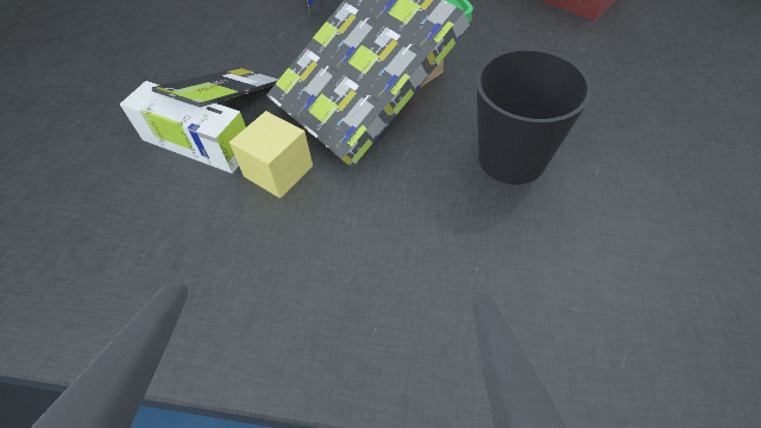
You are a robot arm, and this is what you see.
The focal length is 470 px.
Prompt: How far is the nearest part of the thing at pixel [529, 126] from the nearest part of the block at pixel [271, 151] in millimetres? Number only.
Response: 132

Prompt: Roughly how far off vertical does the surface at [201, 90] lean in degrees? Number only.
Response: 63

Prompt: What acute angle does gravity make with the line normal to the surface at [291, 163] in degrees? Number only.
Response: 90

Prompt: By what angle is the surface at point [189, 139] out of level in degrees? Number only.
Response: 90

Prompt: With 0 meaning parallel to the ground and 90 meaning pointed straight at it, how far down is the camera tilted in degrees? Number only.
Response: 55

